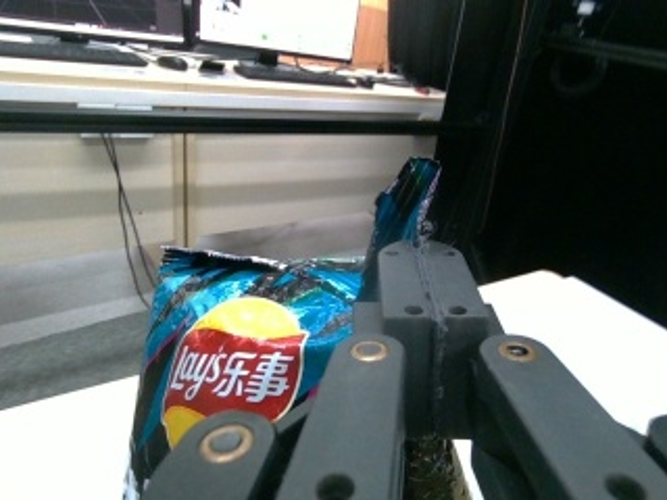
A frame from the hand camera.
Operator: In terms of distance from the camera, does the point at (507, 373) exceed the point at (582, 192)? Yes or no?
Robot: no
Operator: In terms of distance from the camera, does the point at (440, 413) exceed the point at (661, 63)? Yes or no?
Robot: no
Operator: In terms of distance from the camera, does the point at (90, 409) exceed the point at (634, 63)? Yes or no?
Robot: no
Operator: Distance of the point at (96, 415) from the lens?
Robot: Close to 37.8 centimeters.
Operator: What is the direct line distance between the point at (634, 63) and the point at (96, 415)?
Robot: My estimate is 151.2 centimeters.
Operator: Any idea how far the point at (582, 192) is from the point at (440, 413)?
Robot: It's about 161.6 centimeters.
